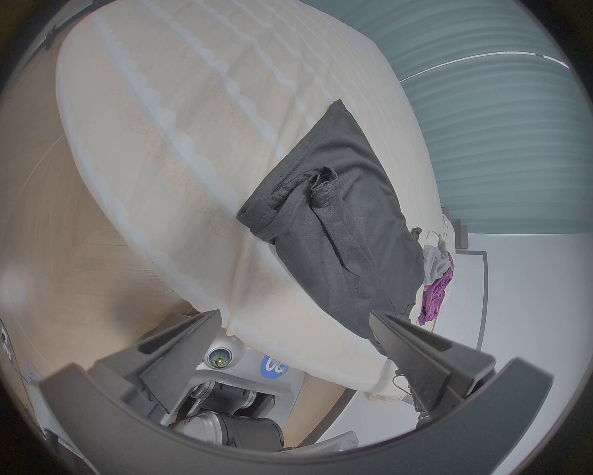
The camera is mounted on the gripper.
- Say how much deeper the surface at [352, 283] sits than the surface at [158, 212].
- approximately 12.1 centimetres
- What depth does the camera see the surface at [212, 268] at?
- approximately 12.3 centimetres
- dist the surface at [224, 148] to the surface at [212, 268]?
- approximately 10.3 centimetres
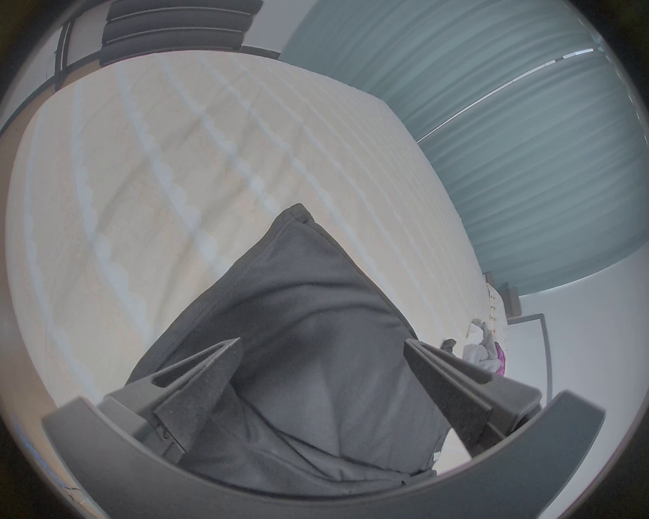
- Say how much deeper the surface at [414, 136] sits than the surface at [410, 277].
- approximately 74.0 centimetres
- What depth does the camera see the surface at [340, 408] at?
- approximately 15.1 centimetres
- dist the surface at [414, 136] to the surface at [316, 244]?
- approximately 142.2 centimetres
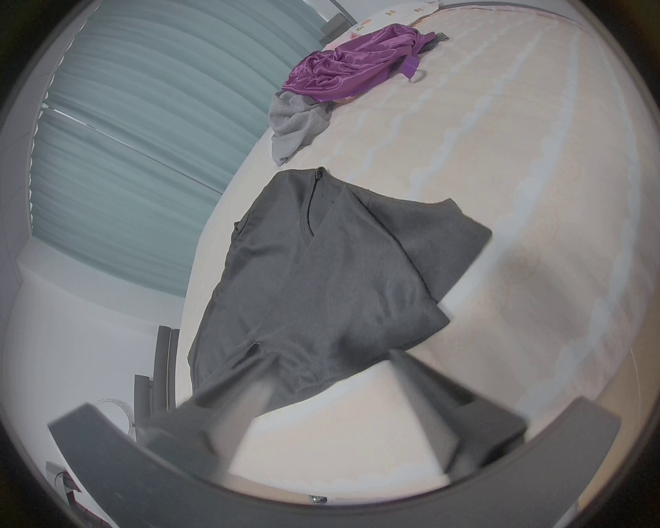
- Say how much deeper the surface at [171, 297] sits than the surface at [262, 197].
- approximately 163.9 centimetres
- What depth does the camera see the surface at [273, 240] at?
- approximately 25.2 centimetres
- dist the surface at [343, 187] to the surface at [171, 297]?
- approximately 287.5 centimetres
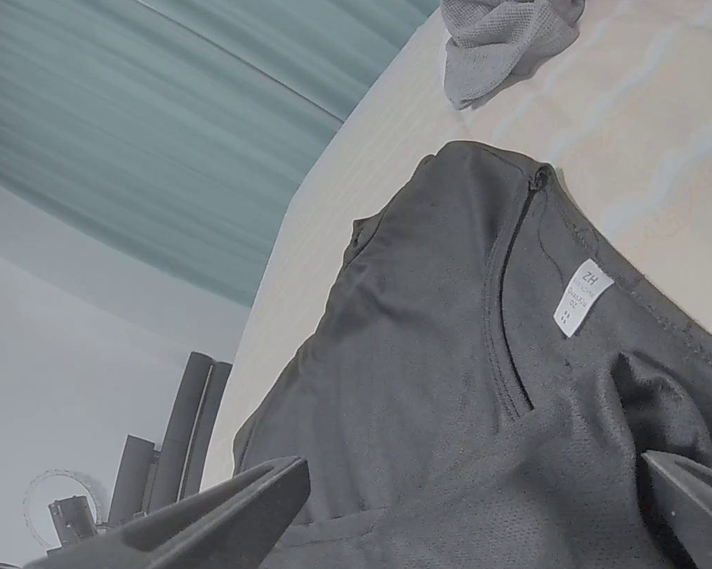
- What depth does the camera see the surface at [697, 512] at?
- approximately 4.4 centimetres
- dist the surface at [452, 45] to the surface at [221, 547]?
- approximately 42.4 centimetres
